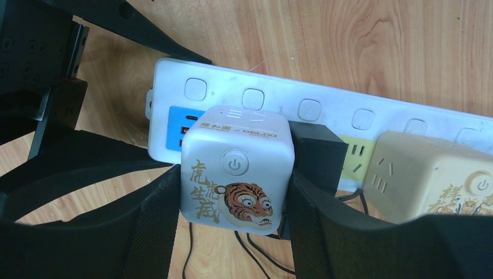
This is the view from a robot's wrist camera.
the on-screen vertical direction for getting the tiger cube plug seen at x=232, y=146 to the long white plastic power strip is up
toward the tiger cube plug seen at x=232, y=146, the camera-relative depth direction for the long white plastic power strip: closer
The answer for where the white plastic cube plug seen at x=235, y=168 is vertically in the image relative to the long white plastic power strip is down.
